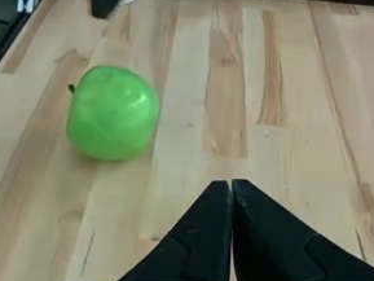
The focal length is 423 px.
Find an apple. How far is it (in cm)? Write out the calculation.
Position in the image: (113, 111)
Edges: (109, 161), (116, 65)
Span in pixels = √((116 − 109)² + (161 − 65)²) = 96 px
Physical span ≈ 7.9 cm
Depth = focal length × physical span ÷ span in pixels = 423 × 7.9 ÷ 96 = 34.8 cm
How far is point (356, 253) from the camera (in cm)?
32.9
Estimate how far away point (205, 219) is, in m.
0.081
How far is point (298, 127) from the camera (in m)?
0.426
